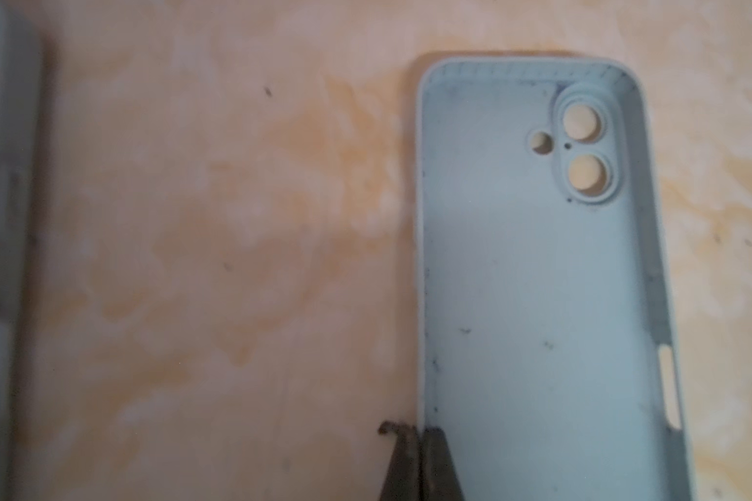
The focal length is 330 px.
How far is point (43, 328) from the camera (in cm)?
9.0
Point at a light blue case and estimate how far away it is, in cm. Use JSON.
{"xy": [548, 331], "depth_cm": 10.5}
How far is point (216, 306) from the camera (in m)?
0.096
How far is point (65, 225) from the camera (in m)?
0.093
